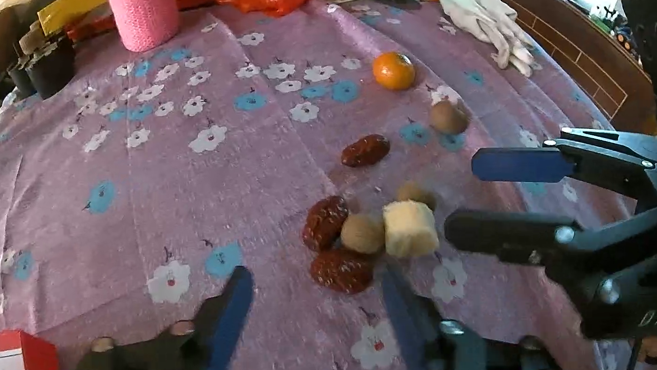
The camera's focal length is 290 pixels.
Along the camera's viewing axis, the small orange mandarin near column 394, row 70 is 20.6 cm out.
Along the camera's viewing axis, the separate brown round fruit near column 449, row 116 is 18.1 cm out.
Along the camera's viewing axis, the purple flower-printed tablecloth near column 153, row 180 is 16.4 cm out.
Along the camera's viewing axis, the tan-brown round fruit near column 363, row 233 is 13.0 cm out.
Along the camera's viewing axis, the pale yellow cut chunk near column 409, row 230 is 12.4 cm out.
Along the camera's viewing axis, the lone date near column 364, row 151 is 16.9 cm out.
